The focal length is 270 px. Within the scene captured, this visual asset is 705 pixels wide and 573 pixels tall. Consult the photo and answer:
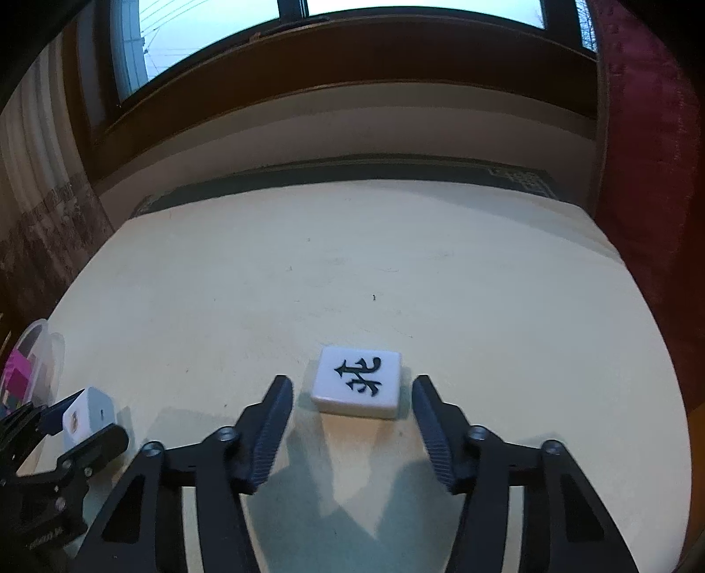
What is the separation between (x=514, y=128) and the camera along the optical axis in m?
0.29

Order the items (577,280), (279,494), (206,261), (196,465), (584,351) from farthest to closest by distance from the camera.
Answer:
(206,261), (577,280), (584,351), (279,494), (196,465)

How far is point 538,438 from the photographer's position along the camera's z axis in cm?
10.0

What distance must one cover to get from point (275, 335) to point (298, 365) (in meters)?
0.03

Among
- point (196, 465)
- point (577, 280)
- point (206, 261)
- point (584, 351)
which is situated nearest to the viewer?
point (196, 465)

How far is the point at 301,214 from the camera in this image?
10.30 inches

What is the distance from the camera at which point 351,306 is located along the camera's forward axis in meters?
0.17

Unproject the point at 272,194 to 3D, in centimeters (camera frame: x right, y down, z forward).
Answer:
(-10.3, -14.2, 31.1)

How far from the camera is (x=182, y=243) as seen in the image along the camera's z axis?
0.27 m

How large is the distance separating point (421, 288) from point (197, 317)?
16.4cm

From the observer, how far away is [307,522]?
91mm

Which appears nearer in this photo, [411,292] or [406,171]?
[411,292]

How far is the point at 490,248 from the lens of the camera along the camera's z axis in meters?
0.19

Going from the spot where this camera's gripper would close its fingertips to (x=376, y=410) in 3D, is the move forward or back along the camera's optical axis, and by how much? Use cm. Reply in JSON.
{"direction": "back", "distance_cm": 1.9}

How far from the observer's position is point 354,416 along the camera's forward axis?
4.87 inches

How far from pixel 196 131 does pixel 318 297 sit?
0.45m

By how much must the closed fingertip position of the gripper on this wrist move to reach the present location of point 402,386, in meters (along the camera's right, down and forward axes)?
(0.023, 0.003, 0.002)

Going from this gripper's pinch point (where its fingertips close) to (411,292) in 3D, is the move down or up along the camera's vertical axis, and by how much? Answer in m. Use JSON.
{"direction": "up", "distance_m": 0.046}

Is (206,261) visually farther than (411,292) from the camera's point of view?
Yes

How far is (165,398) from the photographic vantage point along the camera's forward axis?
0.14 meters

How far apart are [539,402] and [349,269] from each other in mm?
151

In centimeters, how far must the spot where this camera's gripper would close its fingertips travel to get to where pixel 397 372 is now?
2.4

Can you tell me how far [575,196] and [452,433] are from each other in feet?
1.37

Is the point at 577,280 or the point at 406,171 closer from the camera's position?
the point at 577,280

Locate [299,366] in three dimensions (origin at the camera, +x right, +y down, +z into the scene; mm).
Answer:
(-30, 33, 147)

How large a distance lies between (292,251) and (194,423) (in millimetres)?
153

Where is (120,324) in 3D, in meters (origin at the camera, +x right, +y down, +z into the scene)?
(-0.227, 0.016, 0.192)
